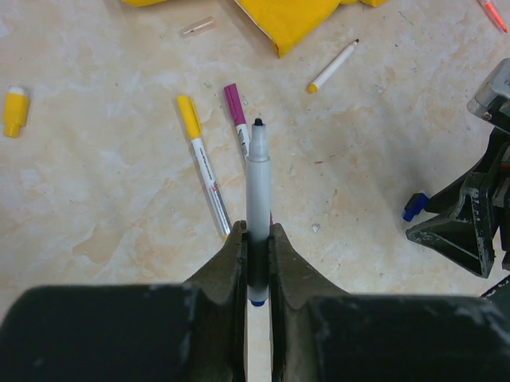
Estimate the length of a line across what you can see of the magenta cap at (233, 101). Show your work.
Physical span ≈ 3.8 cm
Edges: (229, 85), (239, 124)
Apparent span = √((239 − 229)² + (124 − 85)²) = 40 px
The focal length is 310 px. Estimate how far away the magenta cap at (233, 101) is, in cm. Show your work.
Distance from the camera = focal length × physical span / apparent span = 310 × 3.8 / 40 = 29.4 cm
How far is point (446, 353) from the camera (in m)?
0.03
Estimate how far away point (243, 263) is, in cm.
10.6
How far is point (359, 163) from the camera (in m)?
0.33
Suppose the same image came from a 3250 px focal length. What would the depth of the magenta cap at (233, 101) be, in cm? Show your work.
Distance from the camera = focal length × physical span / apparent span = 3250 × 3.8 / 40 = 308.8 cm
